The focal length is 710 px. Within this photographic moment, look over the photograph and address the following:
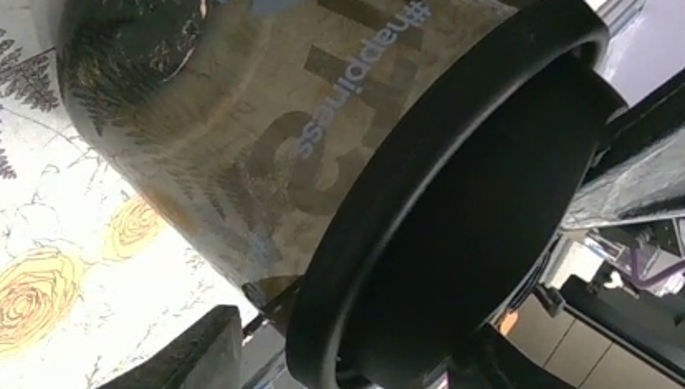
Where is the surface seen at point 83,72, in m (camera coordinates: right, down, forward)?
(-0.055, -0.026, 0.154)

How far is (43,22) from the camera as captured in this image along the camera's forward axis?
153 millimetres

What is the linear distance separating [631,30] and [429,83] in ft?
2.49

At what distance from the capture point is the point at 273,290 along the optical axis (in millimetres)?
124

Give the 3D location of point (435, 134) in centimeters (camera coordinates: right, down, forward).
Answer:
(1.4, -0.9, 10.4)

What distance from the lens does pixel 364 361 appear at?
12.2 cm

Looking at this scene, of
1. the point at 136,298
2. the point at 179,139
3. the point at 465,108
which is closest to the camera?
the point at 465,108

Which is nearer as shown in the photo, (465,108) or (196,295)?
(465,108)

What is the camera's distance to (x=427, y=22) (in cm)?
11.6

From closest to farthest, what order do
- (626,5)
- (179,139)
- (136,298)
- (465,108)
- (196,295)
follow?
1. (465,108)
2. (179,139)
3. (136,298)
4. (196,295)
5. (626,5)

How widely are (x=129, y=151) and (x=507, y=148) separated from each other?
0.08 m

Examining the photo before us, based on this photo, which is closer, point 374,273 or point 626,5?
point 374,273

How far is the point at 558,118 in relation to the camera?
0.360ft

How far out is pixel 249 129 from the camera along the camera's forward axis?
0.403 feet

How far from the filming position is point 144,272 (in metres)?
0.24

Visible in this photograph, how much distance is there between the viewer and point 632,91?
0.83 metres

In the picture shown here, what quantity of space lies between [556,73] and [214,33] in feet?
0.20

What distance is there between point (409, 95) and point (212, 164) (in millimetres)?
39

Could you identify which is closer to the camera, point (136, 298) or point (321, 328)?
point (321, 328)

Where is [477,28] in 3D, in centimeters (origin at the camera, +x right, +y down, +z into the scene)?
(2.1, -2.6, 11.3)

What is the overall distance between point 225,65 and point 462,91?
45mm

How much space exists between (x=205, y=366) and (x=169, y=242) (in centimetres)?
13.7

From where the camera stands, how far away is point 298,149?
4.61 inches
